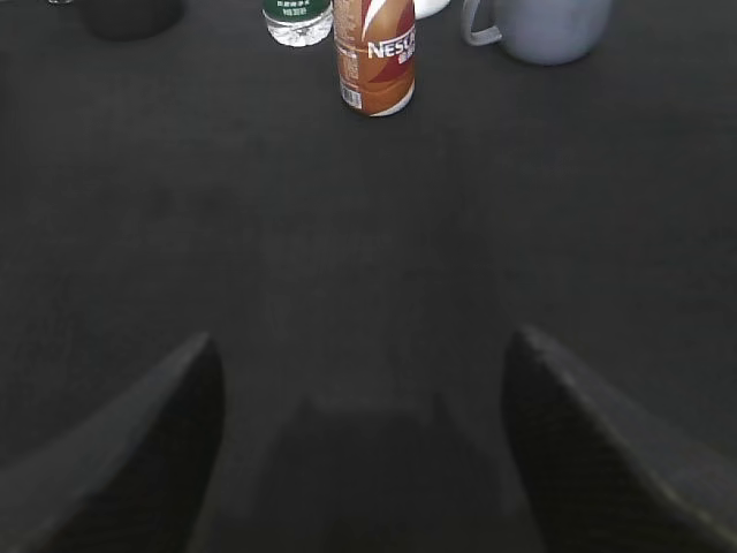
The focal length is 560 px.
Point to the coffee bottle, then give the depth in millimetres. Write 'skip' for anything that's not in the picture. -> (374, 55), 364 millimetres
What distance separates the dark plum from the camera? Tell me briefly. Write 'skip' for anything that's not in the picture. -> skip
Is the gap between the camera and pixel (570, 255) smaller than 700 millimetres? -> Yep
